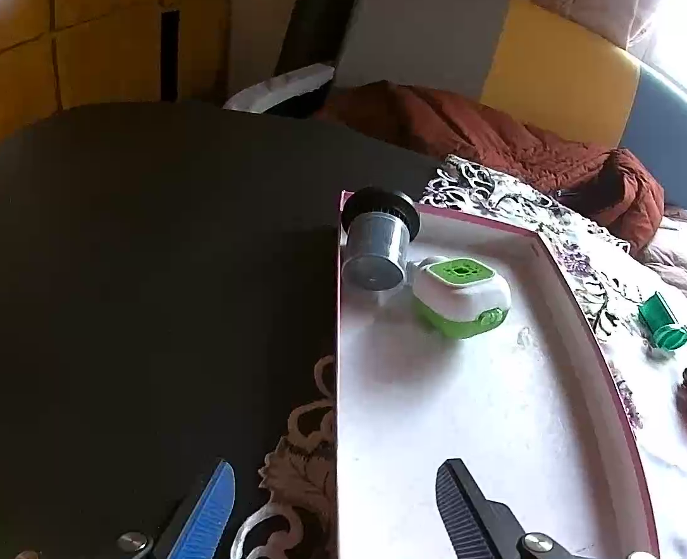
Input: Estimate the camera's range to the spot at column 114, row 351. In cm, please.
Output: 19.8
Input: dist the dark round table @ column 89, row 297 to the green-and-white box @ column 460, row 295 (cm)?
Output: 23.8
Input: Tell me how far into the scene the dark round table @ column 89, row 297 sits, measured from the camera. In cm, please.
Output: 22.5
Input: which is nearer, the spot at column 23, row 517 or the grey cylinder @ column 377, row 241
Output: spot at column 23, row 517
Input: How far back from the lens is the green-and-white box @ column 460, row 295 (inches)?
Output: 8.3
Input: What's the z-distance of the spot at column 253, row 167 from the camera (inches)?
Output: 15.2
